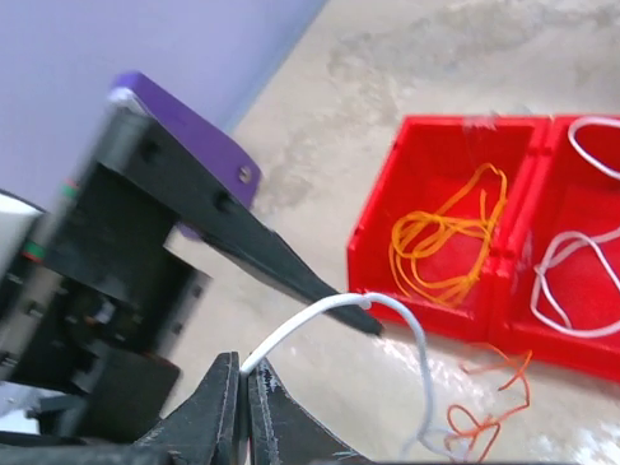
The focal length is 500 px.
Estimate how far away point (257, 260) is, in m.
0.188
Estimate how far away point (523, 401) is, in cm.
38.1
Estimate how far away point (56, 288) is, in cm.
18.1
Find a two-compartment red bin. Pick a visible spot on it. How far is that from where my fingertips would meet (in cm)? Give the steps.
Where the fingertips would meet: pixel (244, 366), depth ≈ 14.9 cm
Two-compartment red bin: pixel (558, 193), depth ≈ 40.0 cm
Ahead = object depth - fingertip depth = 40.0 - 14.9 = 25.1 cm
Right of the fingertips ≈ 25.1 cm
Down from the fingertips ≈ -10.9 cm
Straight-line distance = √(ahead² + right² + down²) = √(25.1² + 25.1² + (-10.9)²) = 37.1 cm
